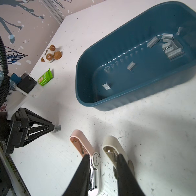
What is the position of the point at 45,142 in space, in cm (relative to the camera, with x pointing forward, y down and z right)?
(32.8, 11.9, -15.0)

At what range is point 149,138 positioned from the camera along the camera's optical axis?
0.19 meters

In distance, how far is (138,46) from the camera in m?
0.28

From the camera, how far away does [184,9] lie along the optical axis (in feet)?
0.59

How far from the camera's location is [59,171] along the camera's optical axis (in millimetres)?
262

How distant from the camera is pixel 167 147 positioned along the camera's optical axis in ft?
0.56

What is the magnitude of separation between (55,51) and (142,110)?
18.23 inches

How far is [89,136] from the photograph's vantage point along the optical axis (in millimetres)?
255

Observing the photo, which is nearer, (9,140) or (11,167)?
(9,140)

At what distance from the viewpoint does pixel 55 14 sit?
2.334 ft

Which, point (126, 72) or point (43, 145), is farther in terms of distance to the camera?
point (43, 145)

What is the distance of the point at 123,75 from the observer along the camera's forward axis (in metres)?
0.27

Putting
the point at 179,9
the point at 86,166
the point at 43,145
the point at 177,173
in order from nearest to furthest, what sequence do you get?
1. the point at 86,166
2. the point at 177,173
3. the point at 179,9
4. the point at 43,145

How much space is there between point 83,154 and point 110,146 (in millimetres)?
87

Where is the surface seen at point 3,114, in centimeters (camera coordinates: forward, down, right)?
(24.3, 3.2, -19.9)

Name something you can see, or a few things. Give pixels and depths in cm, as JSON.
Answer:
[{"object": "cream stapler", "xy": [112, 146], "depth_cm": 14.9}, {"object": "pink stapler", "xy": [82, 144], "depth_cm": 19.5}, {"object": "blue tub", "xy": [132, 93], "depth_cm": 18.0}]

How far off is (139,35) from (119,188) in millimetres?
287

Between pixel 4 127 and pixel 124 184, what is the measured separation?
10.31 inches
